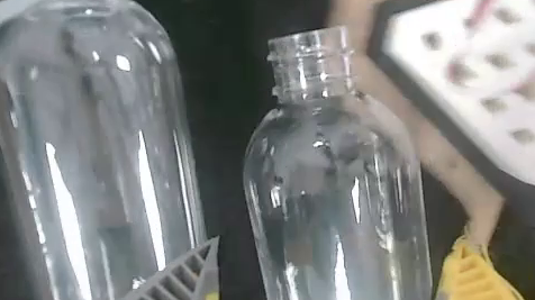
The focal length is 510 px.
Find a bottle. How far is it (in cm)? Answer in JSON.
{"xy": [81, 78], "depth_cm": 14.6}
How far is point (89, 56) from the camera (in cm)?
14.5
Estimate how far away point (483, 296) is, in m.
0.106
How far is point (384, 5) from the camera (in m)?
0.142
